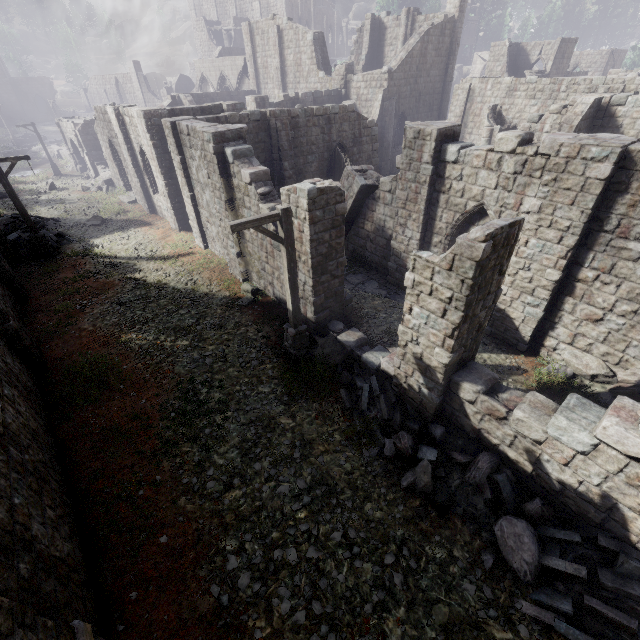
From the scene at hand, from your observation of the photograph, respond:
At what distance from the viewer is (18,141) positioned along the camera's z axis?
4219 cm

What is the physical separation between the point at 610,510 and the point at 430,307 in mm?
4479

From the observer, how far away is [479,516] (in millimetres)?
6348

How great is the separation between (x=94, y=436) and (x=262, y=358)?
475 centimetres

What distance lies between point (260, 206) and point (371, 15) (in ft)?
120

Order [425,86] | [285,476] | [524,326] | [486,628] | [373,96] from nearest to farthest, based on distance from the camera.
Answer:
[486,628], [285,476], [524,326], [373,96], [425,86]

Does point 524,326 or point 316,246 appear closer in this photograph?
point 316,246

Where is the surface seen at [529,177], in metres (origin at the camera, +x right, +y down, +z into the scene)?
(5.68, -3.87, 8.68)

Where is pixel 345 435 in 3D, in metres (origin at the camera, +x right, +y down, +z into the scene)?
(0.64, 2.89, 8.01)

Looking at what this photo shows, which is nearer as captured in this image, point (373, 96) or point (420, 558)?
point (420, 558)

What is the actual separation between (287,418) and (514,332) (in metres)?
7.77

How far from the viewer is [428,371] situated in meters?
7.05

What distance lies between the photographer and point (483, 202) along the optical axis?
9922 millimetres

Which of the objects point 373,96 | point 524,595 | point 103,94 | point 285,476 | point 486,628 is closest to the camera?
point 486,628

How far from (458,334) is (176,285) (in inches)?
487

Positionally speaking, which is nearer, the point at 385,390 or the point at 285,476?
the point at 285,476

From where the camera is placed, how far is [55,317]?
1236cm

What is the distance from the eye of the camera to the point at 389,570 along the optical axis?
5.73 meters

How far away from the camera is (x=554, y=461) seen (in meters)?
5.84

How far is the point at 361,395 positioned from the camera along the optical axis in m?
8.83

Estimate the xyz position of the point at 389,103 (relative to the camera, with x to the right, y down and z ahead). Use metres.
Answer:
(5.96, -18.57, 27.45)

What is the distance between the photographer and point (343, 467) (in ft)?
24.0

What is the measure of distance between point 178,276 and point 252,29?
117ft
